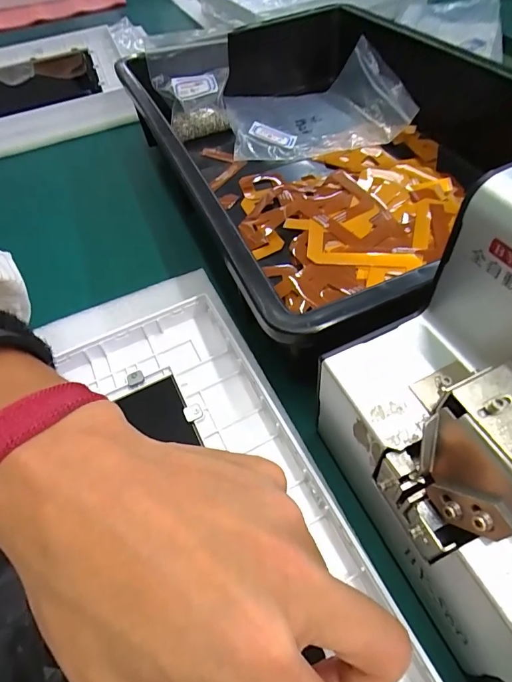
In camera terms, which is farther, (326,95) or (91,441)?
(326,95)

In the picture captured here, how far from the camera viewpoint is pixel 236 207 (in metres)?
0.38

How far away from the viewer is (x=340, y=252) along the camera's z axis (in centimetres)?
30.8

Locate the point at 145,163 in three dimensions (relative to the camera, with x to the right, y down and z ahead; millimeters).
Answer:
(-135, -217, 480)

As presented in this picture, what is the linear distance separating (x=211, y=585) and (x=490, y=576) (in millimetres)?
85

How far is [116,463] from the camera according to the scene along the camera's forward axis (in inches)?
5.33

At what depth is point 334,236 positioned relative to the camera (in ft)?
1.05

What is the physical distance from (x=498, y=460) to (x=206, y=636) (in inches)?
3.93

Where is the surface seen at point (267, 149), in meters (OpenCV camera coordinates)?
(0.012, -0.201, 0.412)

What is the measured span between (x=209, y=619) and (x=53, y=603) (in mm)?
47

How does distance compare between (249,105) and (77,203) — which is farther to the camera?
(77,203)

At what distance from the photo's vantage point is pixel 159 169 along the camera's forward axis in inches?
18.28

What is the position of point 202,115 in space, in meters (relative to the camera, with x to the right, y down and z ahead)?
(-0.061, -0.255, 0.445)

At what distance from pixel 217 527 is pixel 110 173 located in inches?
19.31

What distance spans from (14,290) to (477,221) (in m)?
0.23

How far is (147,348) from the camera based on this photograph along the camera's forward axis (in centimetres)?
28.8

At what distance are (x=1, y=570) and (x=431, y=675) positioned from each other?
0.31 metres

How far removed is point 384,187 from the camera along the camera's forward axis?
1.109ft

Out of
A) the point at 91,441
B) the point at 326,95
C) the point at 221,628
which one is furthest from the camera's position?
the point at 326,95

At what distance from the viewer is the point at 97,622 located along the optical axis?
112mm

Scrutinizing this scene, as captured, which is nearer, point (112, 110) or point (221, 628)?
point (221, 628)

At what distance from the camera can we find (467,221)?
0.14 meters

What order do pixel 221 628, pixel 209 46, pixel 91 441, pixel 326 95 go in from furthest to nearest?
1. pixel 326 95
2. pixel 209 46
3. pixel 91 441
4. pixel 221 628
